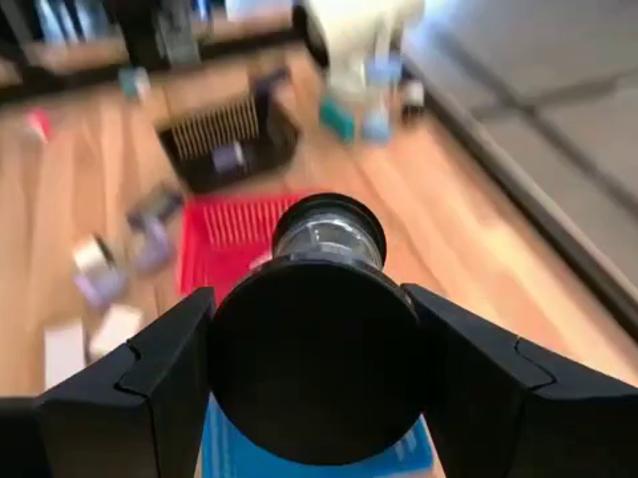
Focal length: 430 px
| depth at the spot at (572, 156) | 1818 mm |
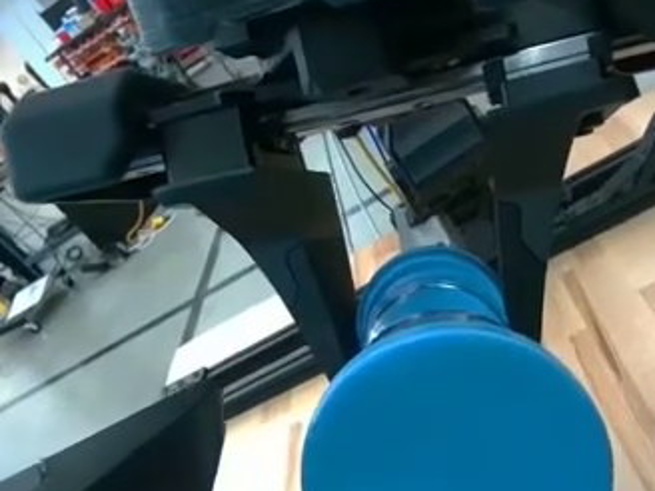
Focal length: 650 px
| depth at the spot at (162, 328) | 3071 mm |
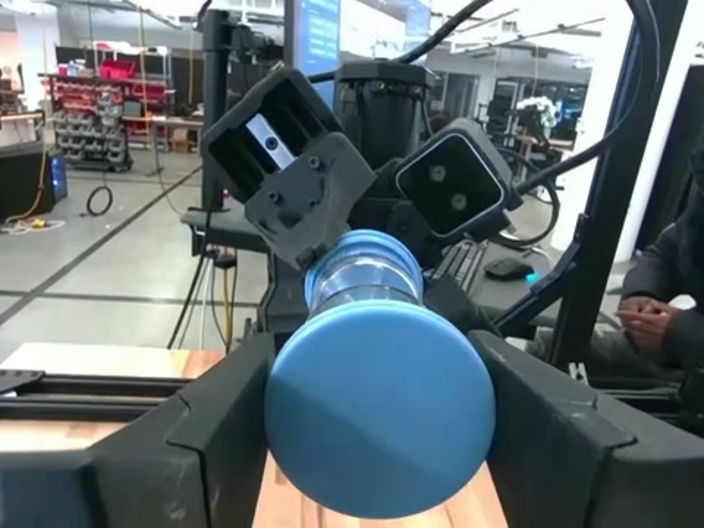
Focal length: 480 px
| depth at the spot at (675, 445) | 60 mm |
